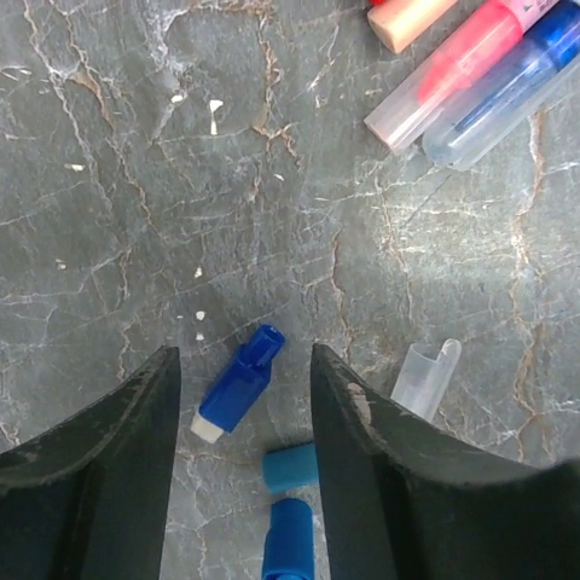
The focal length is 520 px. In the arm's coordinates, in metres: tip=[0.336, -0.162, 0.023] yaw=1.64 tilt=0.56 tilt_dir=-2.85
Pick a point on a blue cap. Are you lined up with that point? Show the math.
Blue cap: pixel (242, 382)
Where the gripper would land: (246, 349)
Offset right in the picture ~ -0.002 m
Offset up in the picture ~ -0.010 m
Picture right, in the arm's axes = (cos(yaw), sin(yaw)) = (cos(1.64), sin(1.64)) = (-0.069, 0.998)
Picture up, in the arm's axes = (-sin(yaw), cos(yaw)) = (-0.998, -0.069)
Move = offset right * picture right + offset up * picture up = -0.002 * (-0.069, 0.998) + (-0.010) * (-0.998, -0.069) = (0.010, -0.001) m
Goal = tip + move = (0.336, -0.162) + (0.010, -0.001) = (0.346, -0.163) m
Length of the move = sqrt(0.010**2 + (-0.001)**2) = 0.010 m
Lined up (within 0.02 m)? 0.010 < 0.02, so yes
